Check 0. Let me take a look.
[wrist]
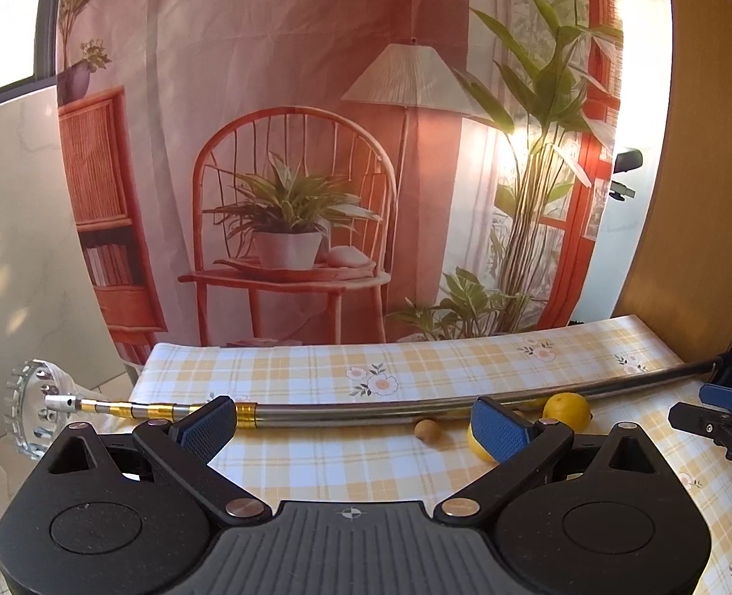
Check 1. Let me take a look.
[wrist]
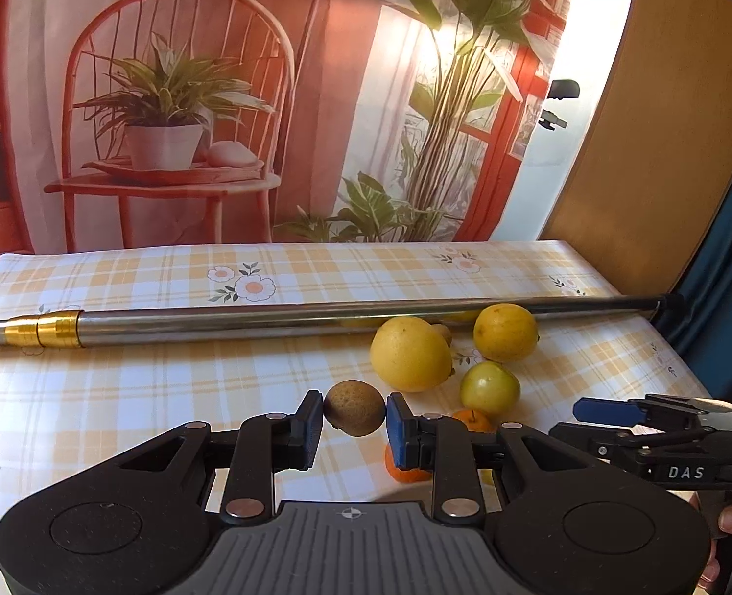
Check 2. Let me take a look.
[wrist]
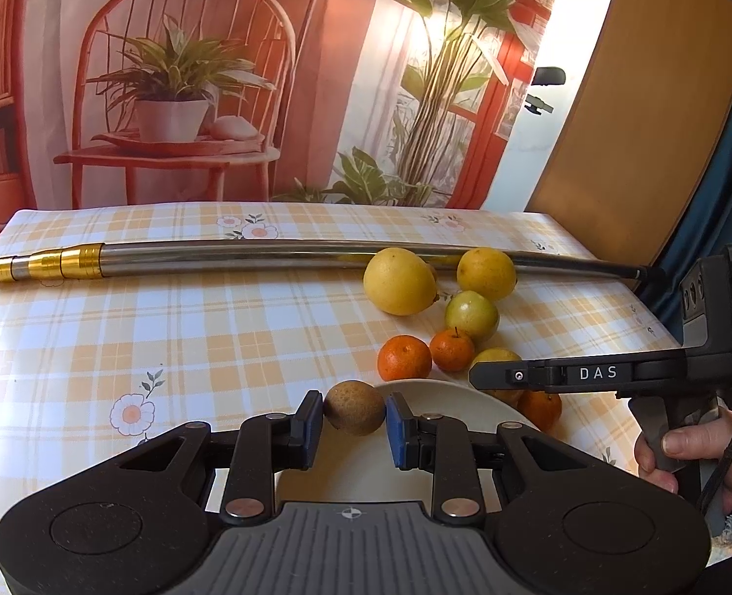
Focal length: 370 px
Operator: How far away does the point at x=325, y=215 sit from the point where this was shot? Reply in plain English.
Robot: Somewhere near 43.6 centimeters.
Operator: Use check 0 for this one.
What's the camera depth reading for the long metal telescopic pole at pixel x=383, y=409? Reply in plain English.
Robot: It's about 39.1 centimeters away.
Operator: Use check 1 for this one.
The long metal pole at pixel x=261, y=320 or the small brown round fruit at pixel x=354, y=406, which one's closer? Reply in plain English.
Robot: The closer one is the small brown round fruit.
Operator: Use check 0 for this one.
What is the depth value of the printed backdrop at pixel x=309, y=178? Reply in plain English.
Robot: That's 67.0 centimeters.
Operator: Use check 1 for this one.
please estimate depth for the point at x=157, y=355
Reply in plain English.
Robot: I'd estimate 24.7 centimeters.
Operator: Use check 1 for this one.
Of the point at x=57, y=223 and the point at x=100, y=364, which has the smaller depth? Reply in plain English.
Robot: Looks like the point at x=100, y=364.
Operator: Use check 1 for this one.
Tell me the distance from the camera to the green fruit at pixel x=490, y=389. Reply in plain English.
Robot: About 25.3 centimeters from the camera.
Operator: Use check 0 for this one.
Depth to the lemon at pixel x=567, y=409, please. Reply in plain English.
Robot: About 36.5 centimeters.
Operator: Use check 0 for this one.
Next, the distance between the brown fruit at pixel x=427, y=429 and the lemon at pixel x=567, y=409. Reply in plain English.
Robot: I get 16.8 centimeters.
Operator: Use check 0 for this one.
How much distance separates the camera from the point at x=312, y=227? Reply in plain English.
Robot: About 72.4 centimeters from the camera.
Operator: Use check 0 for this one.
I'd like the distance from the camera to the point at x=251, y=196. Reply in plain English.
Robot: Maybe 67.8 centimeters.
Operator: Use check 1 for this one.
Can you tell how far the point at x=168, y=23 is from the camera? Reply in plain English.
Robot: Roughly 38.6 centimeters from the viewpoint.
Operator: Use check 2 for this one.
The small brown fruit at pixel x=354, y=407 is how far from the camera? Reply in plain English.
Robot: The camera is 13.6 centimeters from the small brown fruit at pixel x=354, y=407.
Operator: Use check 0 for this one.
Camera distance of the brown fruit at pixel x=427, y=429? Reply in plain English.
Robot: Roughly 37.5 centimeters.
